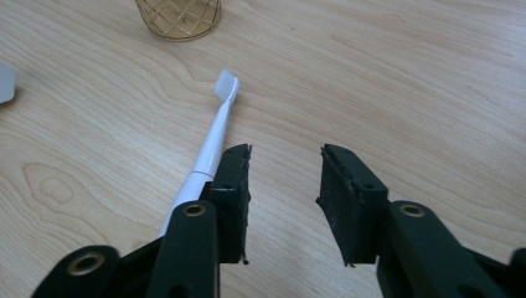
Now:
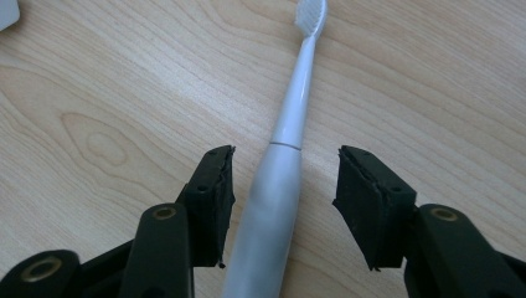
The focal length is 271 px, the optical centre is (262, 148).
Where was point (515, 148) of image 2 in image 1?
[391, 175]
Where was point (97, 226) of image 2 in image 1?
[29, 258]
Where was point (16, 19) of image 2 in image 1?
[10, 98]
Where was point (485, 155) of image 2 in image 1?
hidden
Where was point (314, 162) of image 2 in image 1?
hidden
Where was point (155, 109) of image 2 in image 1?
[105, 158]
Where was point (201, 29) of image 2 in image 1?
[151, 102]
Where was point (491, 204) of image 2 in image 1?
hidden
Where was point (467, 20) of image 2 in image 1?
[344, 91]
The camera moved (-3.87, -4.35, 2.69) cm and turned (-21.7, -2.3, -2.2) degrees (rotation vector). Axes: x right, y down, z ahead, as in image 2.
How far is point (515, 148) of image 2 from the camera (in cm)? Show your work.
In image 1: (391, 175)
Lens distortion: small
With the camera's turn undone = (391, 175) rotated by (21.7, 2.3, 2.2) degrees = (410, 75)
Shift in x = 410 - 515 = -105 px
Pixels from centre = 410 - 262 = 148 px
Depth = (focal length * move right - pixels from centre * move ahead) / shift = (271 * (-3.87) - 148 * 2.69) / (-105) = (-1048.77 - 398.12) / (-105) = -1446.89 / (-105) = 13.8 cm
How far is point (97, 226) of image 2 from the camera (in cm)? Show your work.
In image 1: (29, 258)
Lens distortion: small
With the camera's turn undone = (29, 258) rotated by (21.7, 2.3, 2.2) degrees = (60, 141)
Shift in y = 141 - 226 = -85 px
Pixels from centre = 141 - 148 = -7 px
Depth = (focal length * move down - pixels from centre * move ahead) / shift = (271 * (-4.35) - (-7) * 2.69) / (-85) = (-1178.85 - (-18.83)) / (-85) = -1160.02 / (-85) = 13.6 cm
